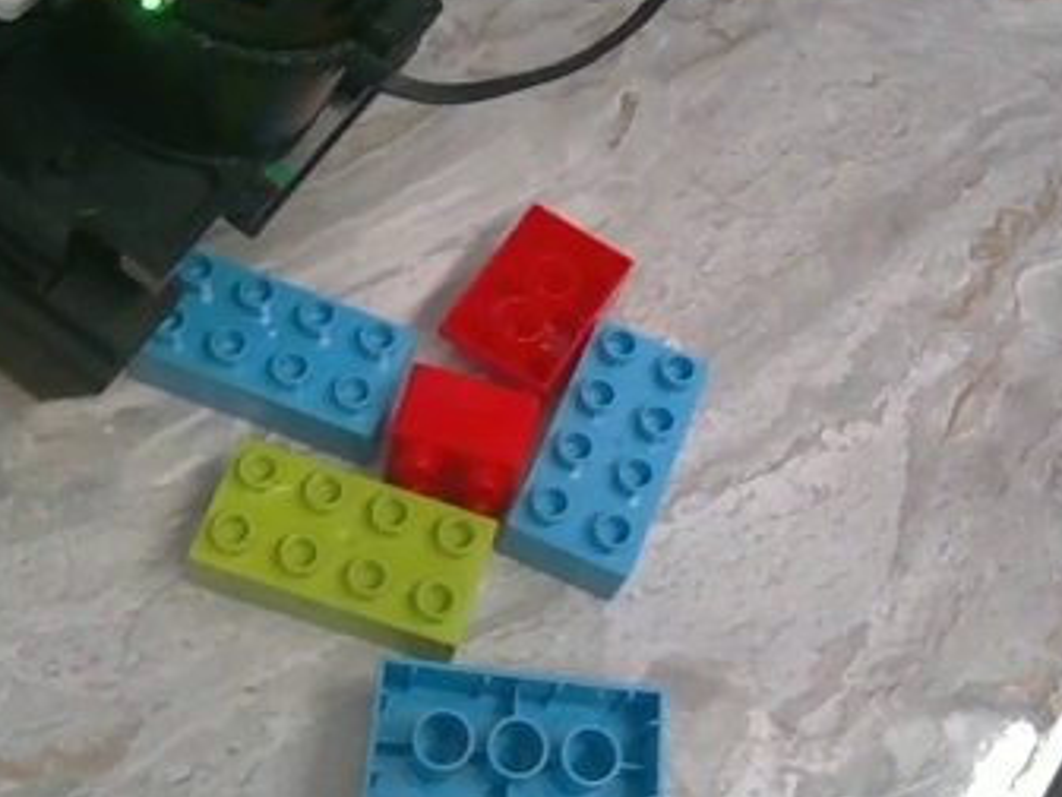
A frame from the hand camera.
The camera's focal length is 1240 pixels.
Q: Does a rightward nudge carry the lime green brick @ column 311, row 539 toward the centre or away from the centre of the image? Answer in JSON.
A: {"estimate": "toward the centre"}
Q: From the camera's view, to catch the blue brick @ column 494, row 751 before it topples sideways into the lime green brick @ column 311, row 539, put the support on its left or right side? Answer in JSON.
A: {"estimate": "left"}
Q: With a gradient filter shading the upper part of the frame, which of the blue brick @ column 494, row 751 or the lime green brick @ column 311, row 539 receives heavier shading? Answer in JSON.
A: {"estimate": "the lime green brick"}
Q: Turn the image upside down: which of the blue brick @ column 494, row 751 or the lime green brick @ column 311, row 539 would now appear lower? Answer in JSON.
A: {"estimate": "the lime green brick"}
